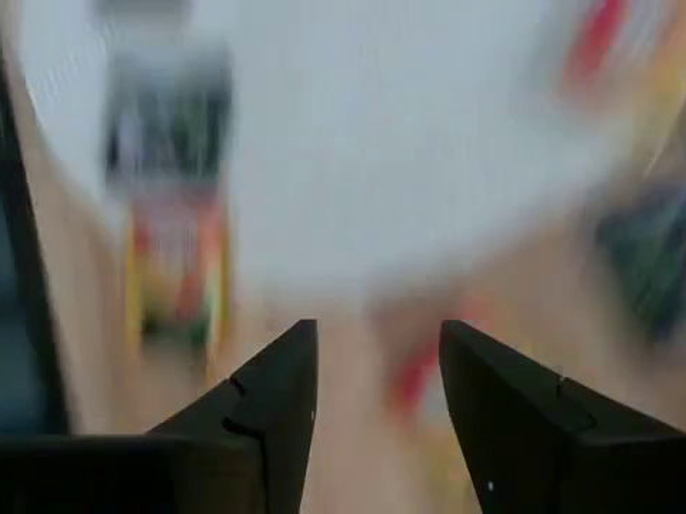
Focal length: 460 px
closer one? the surface at (498, 250) / the surface at (133, 403) The surface at (498, 250).
Camera-to-surface at (0, 340) range? Measure in centimeters. 28.1 cm.
Say the depth of the surface at (636, 349). Measure in centimeters. 17.7 cm.
What is the true 3D distance from the surface at (662, 183) to the surface at (636, 349)? Measure in centimeters. 6.4 cm.
From where this photo was taken, how far away is the surface at (245, 179)? Measure in centimeters. 22.7 cm.
Which one's further back, the surface at (662, 183) or the surface at (335, 280)? The surface at (335, 280).
